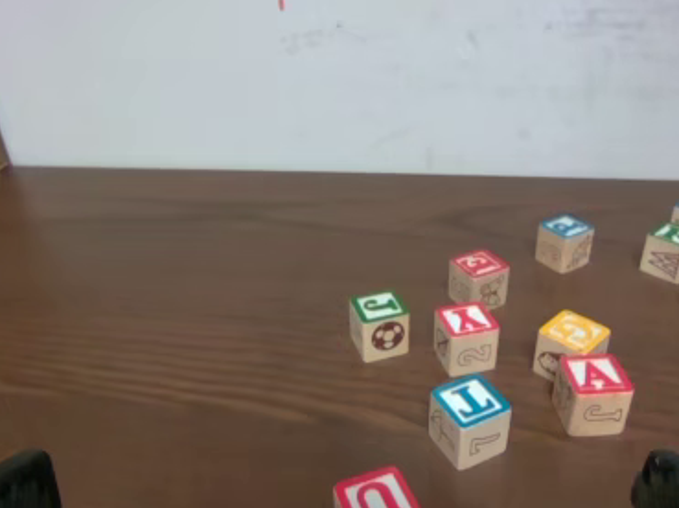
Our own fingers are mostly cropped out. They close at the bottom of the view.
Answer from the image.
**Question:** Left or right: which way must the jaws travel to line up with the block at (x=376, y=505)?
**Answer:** For the block at (x=376, y=505), it's right.

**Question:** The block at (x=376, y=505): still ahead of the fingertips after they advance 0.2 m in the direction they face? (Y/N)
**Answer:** N.

